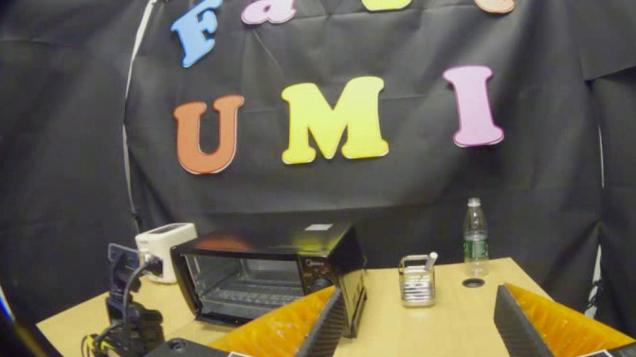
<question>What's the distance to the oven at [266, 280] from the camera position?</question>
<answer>68.7 centimeters</answer>
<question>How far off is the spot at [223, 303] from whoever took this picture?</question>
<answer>56.0 centimeters</answer>
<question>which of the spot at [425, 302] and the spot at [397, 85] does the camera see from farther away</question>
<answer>The spot at [397, 85]</answer>
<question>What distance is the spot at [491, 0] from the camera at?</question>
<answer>81.9 centimeters</answer>
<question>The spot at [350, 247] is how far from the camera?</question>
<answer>60.5 centimeters</answer>
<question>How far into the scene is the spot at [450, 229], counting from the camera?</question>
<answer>84.9 centimeters</answer>
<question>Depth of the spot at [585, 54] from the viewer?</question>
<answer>63.1 centimeters</answer>
